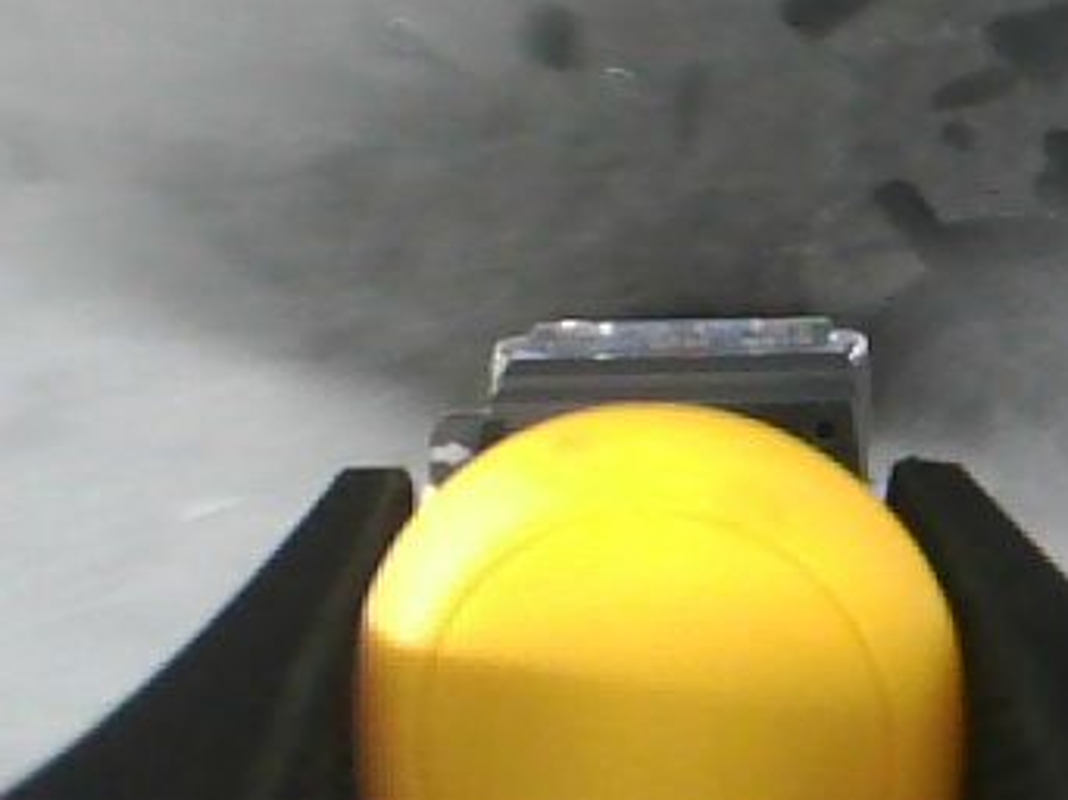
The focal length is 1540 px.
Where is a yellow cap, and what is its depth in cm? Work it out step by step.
Position in the image: (657, 698)
Edge pixels: (360, 700), (960, 700)
Size in the image = 960 - 360 = 600 px
Physical size ≈ 3.7 cm
Distance from the camera = focal length · physical size / size in the image = 1540 · 3.7 / 600 = 9.5 cm
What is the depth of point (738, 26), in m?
0.178
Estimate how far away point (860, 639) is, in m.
0.097
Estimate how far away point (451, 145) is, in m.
0.179
